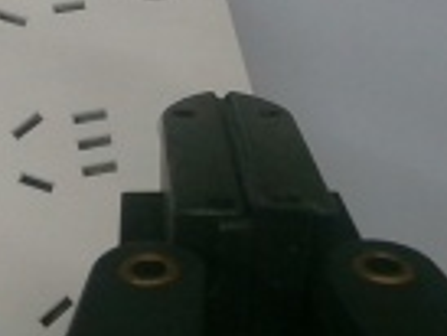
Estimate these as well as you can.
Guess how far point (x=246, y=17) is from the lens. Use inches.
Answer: I'd estimate 8 inches.
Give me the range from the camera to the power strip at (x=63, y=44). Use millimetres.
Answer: It's roughly 164 millimetres from the lens.
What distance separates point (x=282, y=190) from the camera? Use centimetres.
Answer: Around 8 centimetres.
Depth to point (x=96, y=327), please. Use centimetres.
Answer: 6 centimetres.
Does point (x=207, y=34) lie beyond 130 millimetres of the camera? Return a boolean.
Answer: true
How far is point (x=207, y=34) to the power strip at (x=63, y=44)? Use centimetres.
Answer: Roughly 3 centimetres.
